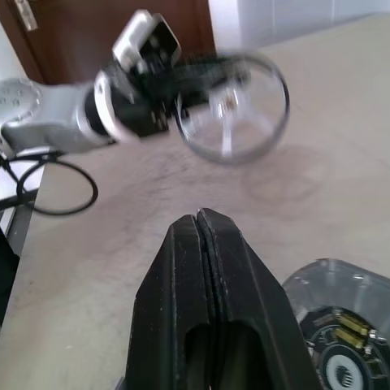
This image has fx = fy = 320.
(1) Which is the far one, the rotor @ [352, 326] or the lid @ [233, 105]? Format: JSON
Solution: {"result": "lid"}
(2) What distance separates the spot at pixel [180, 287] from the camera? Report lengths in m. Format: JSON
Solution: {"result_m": 0.064}
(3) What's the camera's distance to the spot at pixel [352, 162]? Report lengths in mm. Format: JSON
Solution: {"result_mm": 354}
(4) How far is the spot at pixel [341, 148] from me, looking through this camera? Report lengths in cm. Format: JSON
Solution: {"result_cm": 37.5}
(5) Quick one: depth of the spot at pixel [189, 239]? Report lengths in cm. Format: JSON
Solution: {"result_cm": 7.8}
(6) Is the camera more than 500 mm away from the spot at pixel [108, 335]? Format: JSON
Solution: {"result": false}
